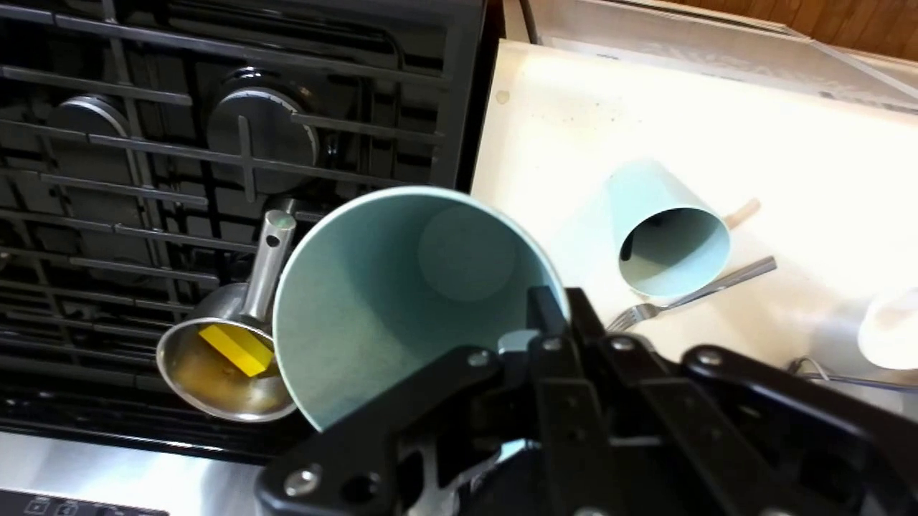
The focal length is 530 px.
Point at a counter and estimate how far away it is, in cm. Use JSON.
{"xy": [559, 137], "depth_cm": 50.2}
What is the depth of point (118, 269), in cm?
59.0
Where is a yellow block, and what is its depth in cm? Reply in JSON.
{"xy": [237, 348], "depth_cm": 58.7}
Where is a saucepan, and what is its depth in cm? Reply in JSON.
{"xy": [222, 304], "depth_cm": 54.3}
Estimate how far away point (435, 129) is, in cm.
47.8
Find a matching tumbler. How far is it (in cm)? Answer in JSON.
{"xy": [667, 236], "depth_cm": 49.5}
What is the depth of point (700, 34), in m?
0.926
